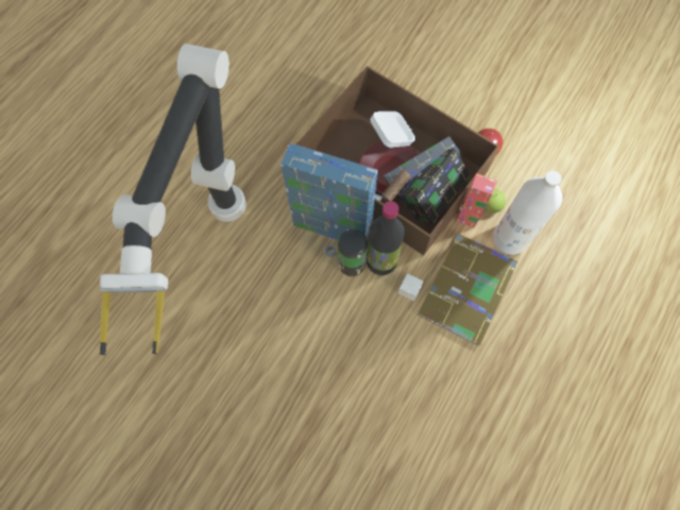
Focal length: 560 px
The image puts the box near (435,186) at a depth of 1.36 m.
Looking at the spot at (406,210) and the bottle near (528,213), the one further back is the spot at (406,210).
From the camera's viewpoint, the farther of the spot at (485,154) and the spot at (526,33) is the spot at (526,33).
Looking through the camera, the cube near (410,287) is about 1.32 m away.
